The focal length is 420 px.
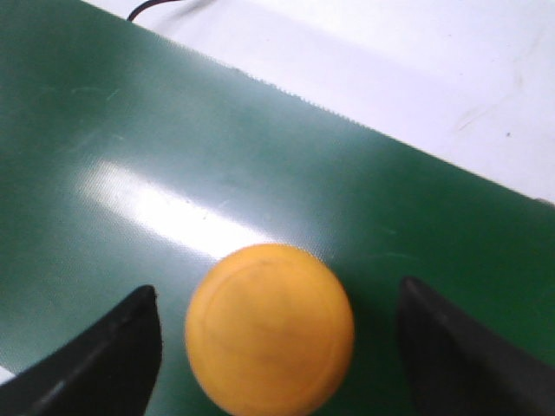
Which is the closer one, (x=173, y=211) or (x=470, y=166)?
(x=173, y=211)

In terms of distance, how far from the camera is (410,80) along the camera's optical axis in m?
0.25

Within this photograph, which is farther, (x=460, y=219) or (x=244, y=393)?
(x=460, y=219)

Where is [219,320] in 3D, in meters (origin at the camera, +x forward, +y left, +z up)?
(0.108, 0.015, -0.031)

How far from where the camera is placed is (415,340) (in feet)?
0.34

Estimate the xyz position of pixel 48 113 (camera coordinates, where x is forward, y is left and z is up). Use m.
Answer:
(0.181, 0.098, 0.036)

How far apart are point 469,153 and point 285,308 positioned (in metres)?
0.18

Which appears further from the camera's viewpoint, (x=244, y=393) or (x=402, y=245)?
(x=402, y=245)

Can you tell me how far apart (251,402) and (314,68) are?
0.20 m

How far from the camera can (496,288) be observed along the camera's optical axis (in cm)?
16.2

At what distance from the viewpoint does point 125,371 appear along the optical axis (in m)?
0.09

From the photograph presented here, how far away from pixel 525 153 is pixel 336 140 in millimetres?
135

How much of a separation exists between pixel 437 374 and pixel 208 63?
0.480 feet

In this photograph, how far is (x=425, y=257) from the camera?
6.48 inches

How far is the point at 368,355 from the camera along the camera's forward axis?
15.9 cm

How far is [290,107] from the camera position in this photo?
0.18 m

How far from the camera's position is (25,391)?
6.8 centimetres
